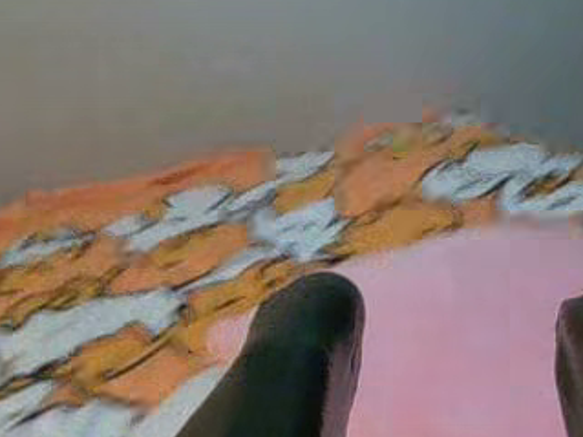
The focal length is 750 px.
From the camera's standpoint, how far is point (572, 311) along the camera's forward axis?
93 mm

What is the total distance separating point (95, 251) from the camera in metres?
0.935

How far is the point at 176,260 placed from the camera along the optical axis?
83.4 cm

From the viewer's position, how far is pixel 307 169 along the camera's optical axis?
1027 millimetres

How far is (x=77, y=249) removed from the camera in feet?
3.122

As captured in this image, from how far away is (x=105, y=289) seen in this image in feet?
2.668

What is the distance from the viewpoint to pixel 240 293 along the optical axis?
703 mm

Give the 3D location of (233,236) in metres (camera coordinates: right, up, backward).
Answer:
(-0.062, -0.022, -0.855)

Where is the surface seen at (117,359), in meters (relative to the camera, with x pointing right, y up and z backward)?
(-0.141, -0.118, -0.641)

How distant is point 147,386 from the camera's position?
0.576 meters

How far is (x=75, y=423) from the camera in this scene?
1.823ft
